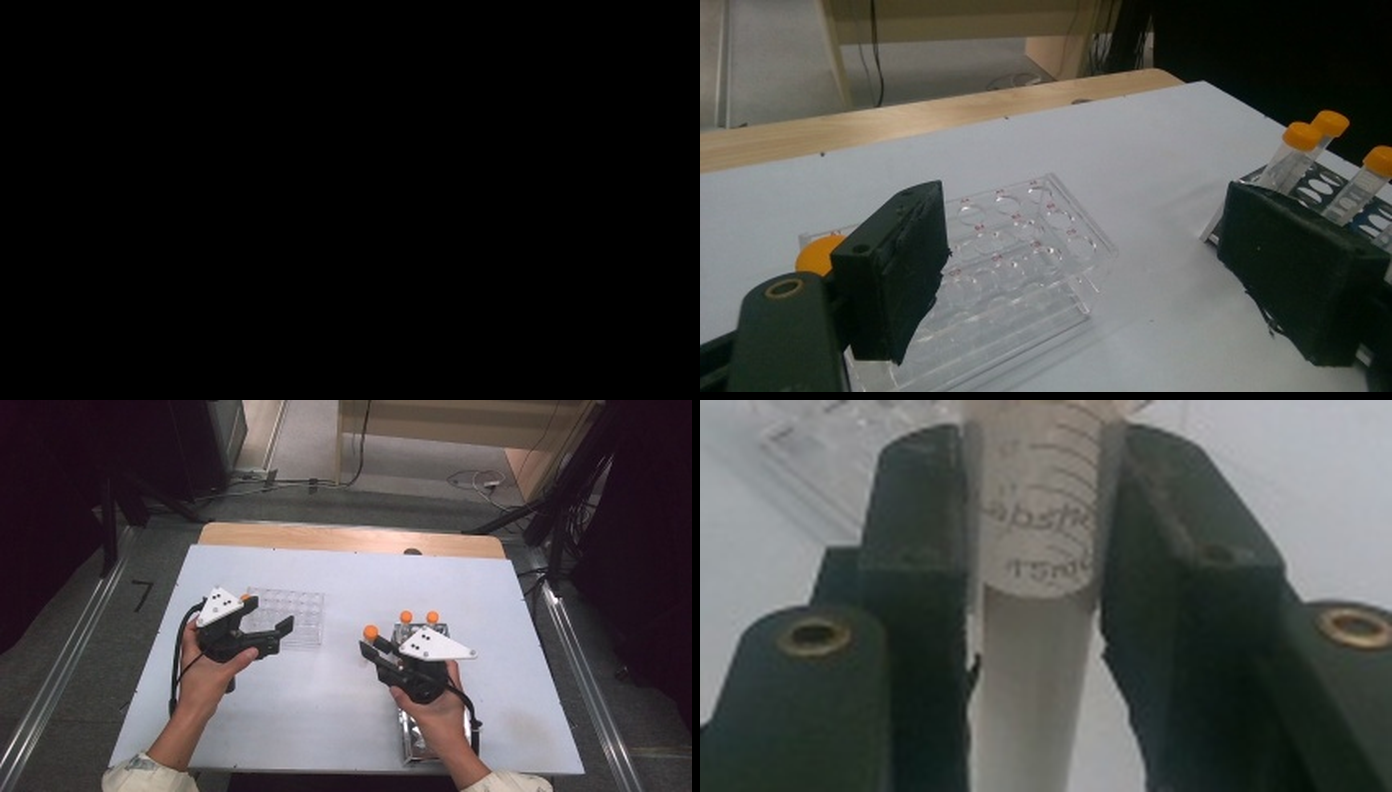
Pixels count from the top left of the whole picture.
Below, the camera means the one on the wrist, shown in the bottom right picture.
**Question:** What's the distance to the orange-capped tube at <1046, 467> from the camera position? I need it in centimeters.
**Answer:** 7.6

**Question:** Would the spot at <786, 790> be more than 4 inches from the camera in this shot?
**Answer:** no

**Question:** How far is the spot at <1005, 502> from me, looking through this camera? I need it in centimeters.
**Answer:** 7.9

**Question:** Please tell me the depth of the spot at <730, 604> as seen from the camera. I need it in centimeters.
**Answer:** 30.1

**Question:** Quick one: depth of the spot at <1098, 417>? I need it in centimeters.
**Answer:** 7.4

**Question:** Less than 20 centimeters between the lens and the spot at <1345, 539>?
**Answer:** no

